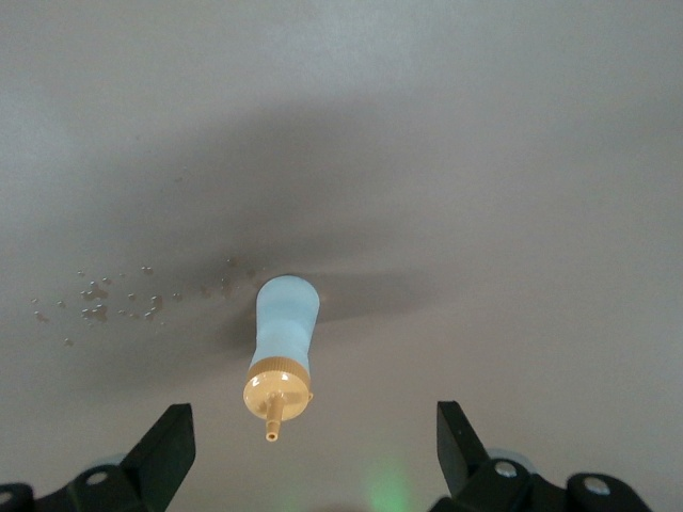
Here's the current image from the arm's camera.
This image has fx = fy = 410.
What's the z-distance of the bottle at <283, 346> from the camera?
14.0 inches
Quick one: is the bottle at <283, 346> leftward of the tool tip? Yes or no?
yes
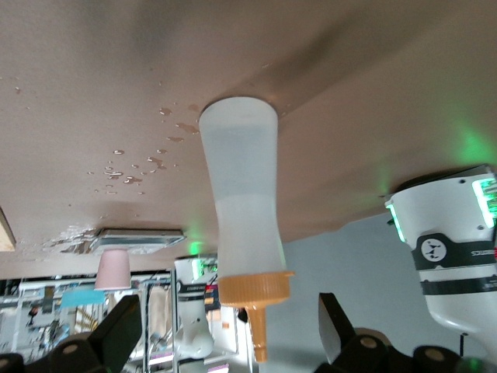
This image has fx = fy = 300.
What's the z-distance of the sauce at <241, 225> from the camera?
8.5 inches
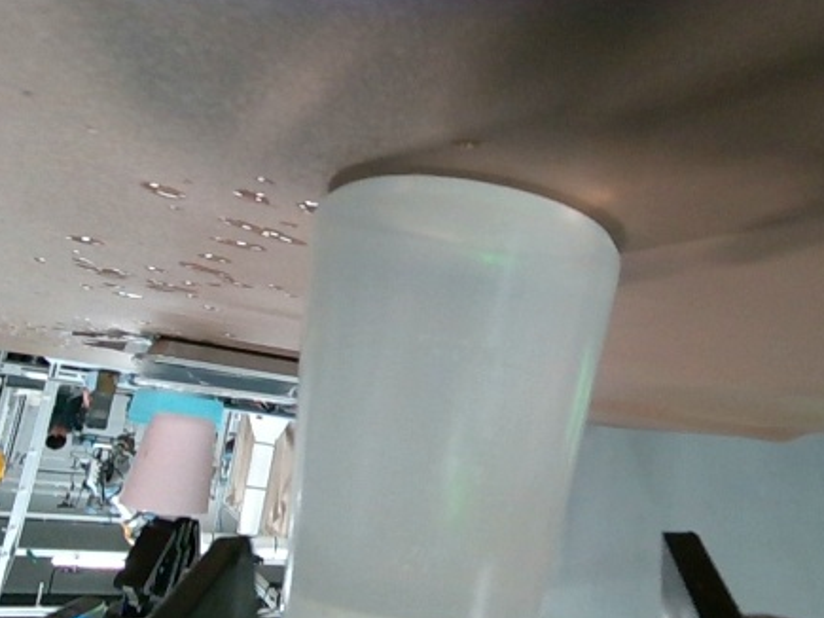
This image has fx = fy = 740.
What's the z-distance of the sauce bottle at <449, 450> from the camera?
5.4 inches
